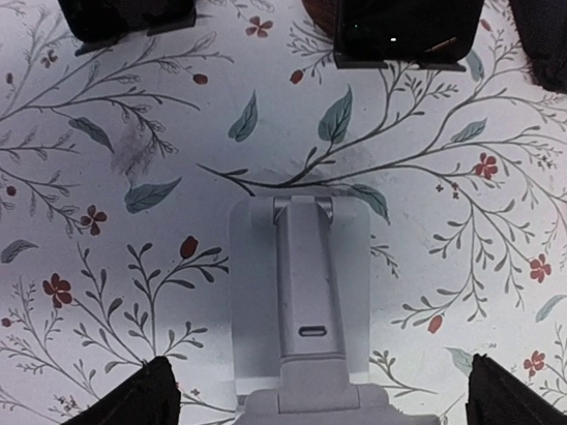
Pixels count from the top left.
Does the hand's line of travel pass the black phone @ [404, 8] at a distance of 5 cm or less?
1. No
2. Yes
1

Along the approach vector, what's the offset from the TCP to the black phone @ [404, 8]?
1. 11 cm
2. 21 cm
1

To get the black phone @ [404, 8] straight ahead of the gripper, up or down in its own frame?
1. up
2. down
1

